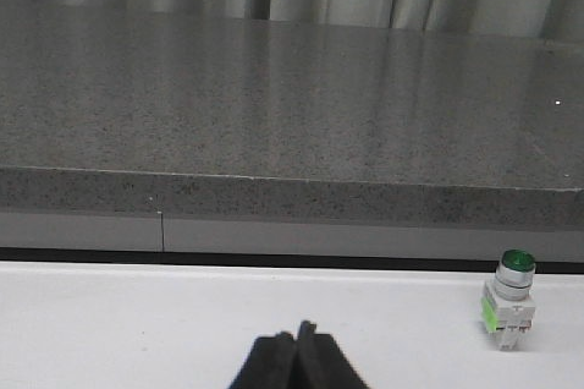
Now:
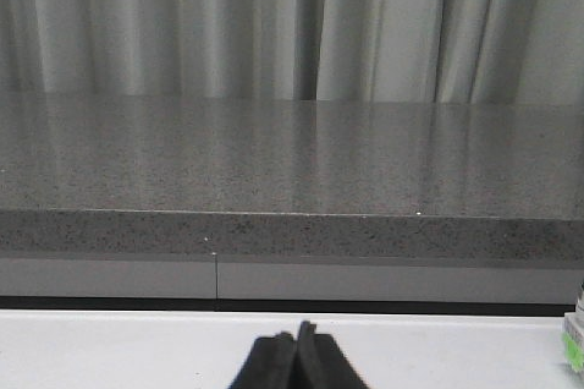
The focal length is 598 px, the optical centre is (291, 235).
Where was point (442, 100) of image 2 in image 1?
[398, 26]
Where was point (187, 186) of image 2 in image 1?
[132, 138]
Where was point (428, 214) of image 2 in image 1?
[368, 179]
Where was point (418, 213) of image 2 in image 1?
[359, 178]
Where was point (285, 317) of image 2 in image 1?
[229, 271]
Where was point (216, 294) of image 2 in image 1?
[161, 247]
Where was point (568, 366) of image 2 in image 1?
[484, 326]
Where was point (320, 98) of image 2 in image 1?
[273, 17]
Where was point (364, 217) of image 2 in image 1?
[307, 181]
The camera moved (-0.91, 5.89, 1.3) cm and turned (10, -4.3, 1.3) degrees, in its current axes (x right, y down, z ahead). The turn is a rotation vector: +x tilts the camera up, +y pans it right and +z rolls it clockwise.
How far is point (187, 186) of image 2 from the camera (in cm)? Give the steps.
In image 1: (132, 138)
Lens distortion: small
Without the rotation = (132, 138) rotated by (-10, 4.3, -1.3) degrees = (180, 247)
Parallax in y = 247 - 186 = 61 px
Pixels from centre = 247 - 235 = 12 px
Depth = (focal length * move down - pixels from centre * move ahead) / parallax = (598 * 5.89 - 12 * 1.3) / 61 = (3522.22 - 15.6) / 61 = 3506.62 / 61 = 57.5 cm
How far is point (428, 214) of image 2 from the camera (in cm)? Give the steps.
In image 1: (368, 179)
Lens distortion: small
Without the rotation = (368, 179) rotated by (-10, 4.3, -1.3) degrees = (414, 281)
Parallax in y = 281 - 214 = 67 px
Pixels from centre = 281 - 235 = 46 px
Depth = (focal length * move down - pixels from centre * move ahead) / parallax = (598 * 5.89 - 46 * 1.3) / 67 = (3522.22 - 59.8) / 67 = 3462.42 / 67 = 51.7 cm
